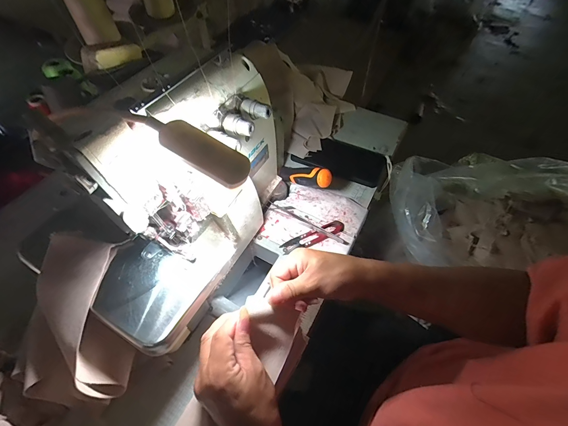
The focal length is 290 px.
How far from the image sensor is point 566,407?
0.631ft

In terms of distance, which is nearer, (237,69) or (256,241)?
(237,69)

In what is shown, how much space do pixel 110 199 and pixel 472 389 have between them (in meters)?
0.355

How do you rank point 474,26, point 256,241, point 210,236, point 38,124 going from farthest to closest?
1. point 474,26
2. point 256,241
3. point 210,236
4. point 38,124

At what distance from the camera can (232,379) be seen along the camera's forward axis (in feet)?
0.799

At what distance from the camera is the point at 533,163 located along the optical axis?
0.477 m

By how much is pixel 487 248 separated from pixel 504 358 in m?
0.209

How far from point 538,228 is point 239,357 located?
1.512 ft

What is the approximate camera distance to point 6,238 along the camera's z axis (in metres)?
0.448

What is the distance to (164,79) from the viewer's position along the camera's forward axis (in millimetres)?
306

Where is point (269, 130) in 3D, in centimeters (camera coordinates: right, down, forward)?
(-2.1, -12.1, 42.5)

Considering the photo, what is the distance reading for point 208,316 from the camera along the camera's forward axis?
38.4 centimetres

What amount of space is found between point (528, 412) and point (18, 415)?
1.531ft

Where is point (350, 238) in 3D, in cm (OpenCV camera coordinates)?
(10.5, 4.0, 46.1)

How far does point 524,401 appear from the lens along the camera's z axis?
0.713 ft

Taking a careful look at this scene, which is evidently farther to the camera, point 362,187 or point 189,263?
point 362,187

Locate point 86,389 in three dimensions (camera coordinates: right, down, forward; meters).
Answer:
(-0.185, 0.165, 0.274)

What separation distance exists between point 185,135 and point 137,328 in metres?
0.186

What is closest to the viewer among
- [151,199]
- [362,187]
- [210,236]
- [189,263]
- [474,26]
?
[151,199]

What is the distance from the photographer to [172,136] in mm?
232

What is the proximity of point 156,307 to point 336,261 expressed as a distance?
0.187 metres

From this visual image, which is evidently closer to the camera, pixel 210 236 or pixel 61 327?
pixel 61 327

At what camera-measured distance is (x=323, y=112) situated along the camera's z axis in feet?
1.890
